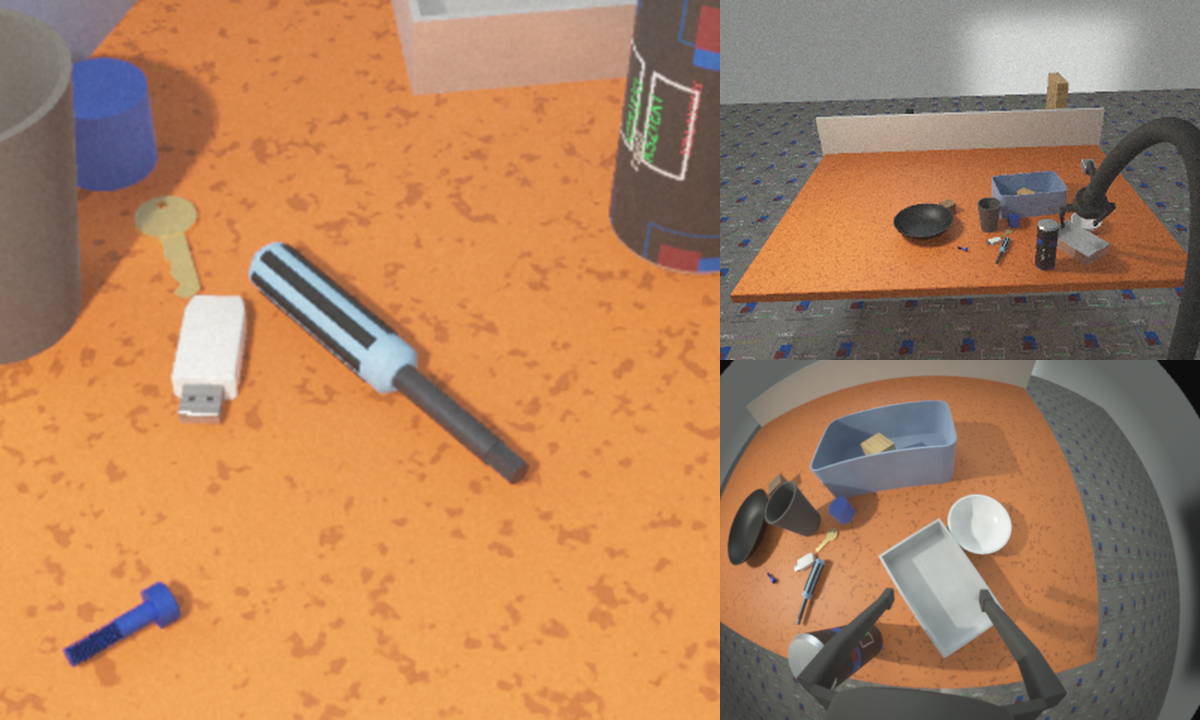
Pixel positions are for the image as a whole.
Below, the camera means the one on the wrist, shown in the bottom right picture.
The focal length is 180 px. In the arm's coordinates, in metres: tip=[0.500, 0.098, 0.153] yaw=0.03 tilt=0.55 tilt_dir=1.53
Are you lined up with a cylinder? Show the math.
Cylinder: at (841, 510)
Going straight down, the gripper lands at: (937, 597)
Error right in the image ≈ -0.147 m
Error up in the image ≈ 0.118 m
Image right, in the arm's axes = (cos(yaw), sin(yaw)) = (cos(0.03), sin(0.03)) = (1.000, 0.030)
Image up, in the arm's axes = (-sin(yaw), cos(yaw)) = (-0.030, 1.000)
Move = error right × image right + error up × image up = -0.147 × (1.000, 0.030) + 0.118 × (-0.030, 1.000) = (-0.151, 0.114) m
Goal = tip + move = (0.500, 0.098) + (-0.151, 0.114) = (0.349, 0.212) m
Length of the move = √((-0.151)² + 0.114²) = 0.189 m
Lined up (within 0.02 m)? 0.189 ≥ 0.02, so no
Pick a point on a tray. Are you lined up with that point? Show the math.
Tray: at (938, 586)
Going straight down, the gripper lands at: (937, 597)
Error right in the image ≈ 0.002 m
Error up in the image ≈ 0.014 m
Image right, in the arm's axes = (cos(yaw), sin(yaw)) = (cos(0.03), sin(0.03)) = (1.000, 0.030)
Image up, in the arm's axes = (-sin(yaw), cos(yaw)) = (-0.030, 1.000)
Move = error right × image right + error up × image up = 0.002 × (1.000, 0.030) + 0.014 × (-0.030, 1.000) = (0.002, 0.014) m
Goal = tip + move = (0.500, 0.098) + (0.002, 0.014) = (0.502, 0.112) m
Length of the move = √(0.002² + 0.014²) = 0.014 m
Lined up (within 0.02 m)? 0.014 < 0.02, so yes
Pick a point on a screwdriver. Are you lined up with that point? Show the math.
Screwdriver: at (810, 586)
Going straight down, the gripper lands at: (937, 597)
Error right in the image ≈ -0.195 m
Error up in the image ≈ 0.003 m
Image right, in the arm's axes = (cos(yaw), sin(yaw)) = (cos(0.03), sin(0.03)) = (1.000, 0.030)
Image up, in the arm's axes = (-sin(yaw), cos(yaw)) = (-0.030, 1.000)
Move = error right × image right + error up × image up = -0.195 × (1.000, 0.030) + 0.003 × (-0.030, 1.000) = (-0.195, -0.003) m
Goal = tip + move = (0.500, 0.098) + (-0.195, -0.003) = (0.305, 0.095) m
Length of the move = √((-0.195)² + (-0.003)²) = 0.195 m
Lined up (within 0.02 m)? 0.195 ≥ 0.02, so no
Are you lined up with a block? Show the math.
Block: at (877, 445)
Going straight down, the gripper lands at: (937, 597)
Error right in the image ≈ -0.099 m
Error up in the image ≈ 0.221 m
Image right, in the arm's axes = (cos(yaw), sin(yaw)) = (cos(0.03), sin(0.03)) = (1.000, 0.030)
Image up, in the arm's axes = (-sin(yaw), cos(yaw)) = (-0.030, 1.000)
Move = error right × image right + error up × image up = -0.099 × (1.000, 0.030) + 0.221 × (-0.030, 1.000) = (-0.106, 0.218) m
Goal = tip + move = (0.500, 0.098) + (-0.106, 0.218) = (0.394, 0.316) m
Length of the move = √((-0.106)² + 0.218²) = 0.242 m
Lined up (within 0.02 m)? 0.242 ≥ 0.02, so no
